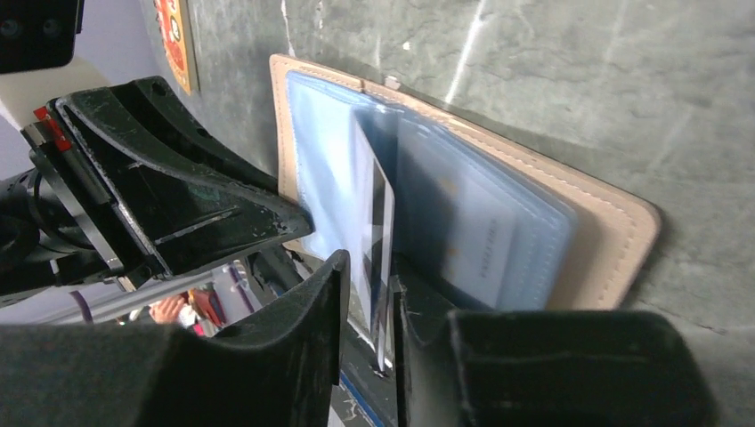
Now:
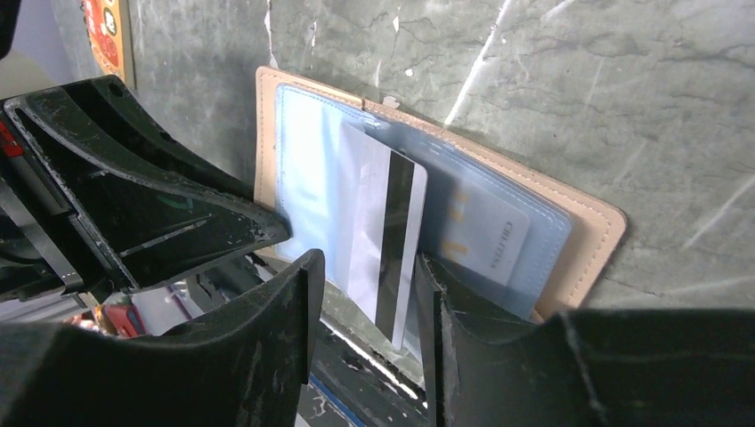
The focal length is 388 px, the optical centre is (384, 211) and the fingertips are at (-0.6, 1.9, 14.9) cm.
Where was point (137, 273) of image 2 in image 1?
[171, 261]
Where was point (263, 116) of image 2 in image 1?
[280, 107]
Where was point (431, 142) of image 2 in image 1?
[422, 126]
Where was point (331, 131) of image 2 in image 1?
[336, 119]
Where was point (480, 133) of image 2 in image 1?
[482, 113]
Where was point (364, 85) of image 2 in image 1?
[367, 66]
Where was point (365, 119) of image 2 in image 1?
[362, 103]
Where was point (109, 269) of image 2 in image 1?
[147, 255]
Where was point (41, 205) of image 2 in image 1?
[88, 196]
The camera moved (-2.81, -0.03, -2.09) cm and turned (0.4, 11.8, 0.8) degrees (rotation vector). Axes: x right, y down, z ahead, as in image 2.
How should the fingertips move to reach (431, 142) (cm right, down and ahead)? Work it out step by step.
In image 1: (422, 126)
Lens distortion: small
Without the rotation = (422, 126) rotated by (-0.4, -11.8, -0.8) degrees = (341, 129)
Parallax in x = 341 − 431 = -90 px
Pixels from centre = 341 − 384 = -43 px
Depth = (focal length × move right − pixels from centre × move ahead) / parallax = (388 × (-2.81) − (-43) × (-2.09)) / (-90) = (-1090.28 − 89.87) / (-90) = -1180.15 / (-90) = 13.1 cm
Right of the camera = (x − centre x) × depth / focal length = (431 − 384) × 13.1 / 388 = 1.6 cm
Down from the camera = (y − centre y) × depth / focal length = (142 − 211) × 13.1 / 388 = -2.3 cm
From the fingertips = (right, down, depth) − fingertips = (1.6, -2.3, 13.1) − (-0.6, 1.9, 14.9) = (2.2, -4.2, -1.8) cm
If I closed now, would that point be between the fingertips? no
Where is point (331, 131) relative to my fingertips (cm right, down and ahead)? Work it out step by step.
In image 1: (336, 119)
Lens distortion: small
Without the rotation = (336, 119) rotated by (-0.4, -11.8, -0.8) degrees = (250, 119)
Parallax in x = 250 − 331 = -81 px
Pixels from centre = 250 − 384 = -134 px
Depth = (focal length × move right − pixels from centre × move ahead) / parallax = (388 × (-2.81) − (-134) × (-2.09)) / (-81) = (-1090.28 − 280.06) / (-81) = -1370.34 / (-81) = 16.9 cm
Right of the camera = (x − centre x) × depth / focal length = (331 − 384) × 16.9 / 388 = -2.3 cm
Down from the camera = (y − centre y) × depth / focal length = (131 − 211) × 16.9 / 388 = -3.5 cm
From the fingertips = (right, down, depth) − fingertips = (-2.3, -3.5, 16.9) − (-0.6, 1.9, 14.9) = (-1.7, -5.4, 2.0) cm
If I closed now, would that point be between the fingertips? no
